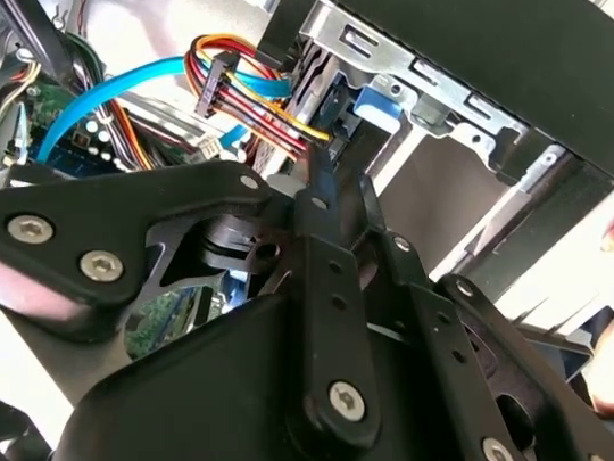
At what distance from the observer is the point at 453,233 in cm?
21.7

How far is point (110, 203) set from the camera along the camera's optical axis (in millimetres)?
82

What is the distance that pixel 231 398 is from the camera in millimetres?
65

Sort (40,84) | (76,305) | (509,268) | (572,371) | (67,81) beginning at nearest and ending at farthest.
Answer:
1. (76,305)
2. (509,268)
3. (67,81)
4. (40,84)
5. (572,371)

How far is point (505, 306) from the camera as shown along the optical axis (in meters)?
0.429

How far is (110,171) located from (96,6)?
10.9cm

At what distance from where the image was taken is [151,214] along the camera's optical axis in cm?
8.5

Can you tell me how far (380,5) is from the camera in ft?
0.404

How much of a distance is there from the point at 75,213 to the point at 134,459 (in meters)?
0.042

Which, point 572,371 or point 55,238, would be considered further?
point 572,371

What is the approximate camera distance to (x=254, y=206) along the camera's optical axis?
0.344 ft

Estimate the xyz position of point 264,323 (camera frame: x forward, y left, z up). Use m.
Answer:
(0.081, 0.008, -0.017)

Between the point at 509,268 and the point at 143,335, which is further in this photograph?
the point at 143,335

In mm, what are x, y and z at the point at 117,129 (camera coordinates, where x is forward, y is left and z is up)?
(250, 107, 57)

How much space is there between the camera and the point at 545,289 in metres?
0.419

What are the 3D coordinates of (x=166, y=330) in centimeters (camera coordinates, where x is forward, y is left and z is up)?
(40.1, 12.5, -8.9)

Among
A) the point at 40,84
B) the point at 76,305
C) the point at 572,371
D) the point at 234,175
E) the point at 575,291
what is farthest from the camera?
the point at 572,371

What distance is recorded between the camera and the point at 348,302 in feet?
0.280

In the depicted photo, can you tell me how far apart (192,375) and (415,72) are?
0.113 metres

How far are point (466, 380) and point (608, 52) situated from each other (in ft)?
0.369

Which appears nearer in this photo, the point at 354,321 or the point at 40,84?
the point at 354,321

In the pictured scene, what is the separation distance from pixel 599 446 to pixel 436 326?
3.6 cm
